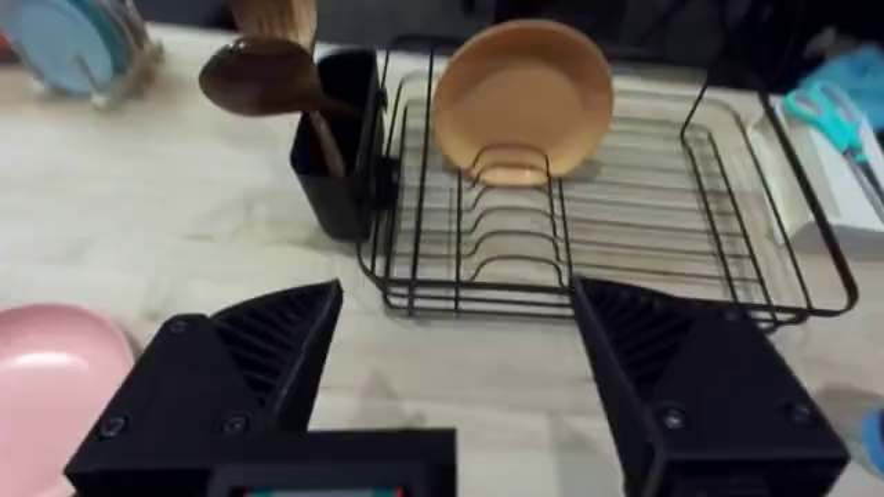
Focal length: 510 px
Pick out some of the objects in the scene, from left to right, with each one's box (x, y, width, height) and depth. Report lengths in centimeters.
pink plate: [0, 304, 134, 193], 41.2 cm
blue plate: [0, 0, 128, 94], 51.8 cm
blue plate: [66, 0, 67, 75], 52.6 cm
brown wooden spoon: [199, 37, 157, 140], 29.9 cm
black utensil holder: [290, 50, 94, 192], 41.1 cm
black wire dish rack: [356, 36, 502, 294], 56.1 cm
orange plate: [432, 19, 181, 167], 50.6 cm
white box: [747, 98, 137, 160], 50.3 cm
teal scissors: [785, 81, 99, 141], 58.0 cm

